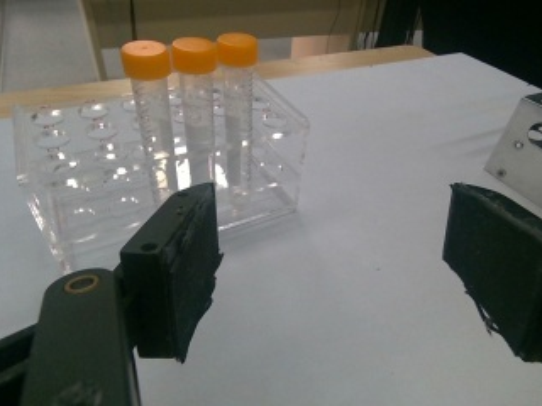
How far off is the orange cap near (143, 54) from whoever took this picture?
About 161 millimetres from the camera.
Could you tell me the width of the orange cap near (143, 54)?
About 19 millimetres.
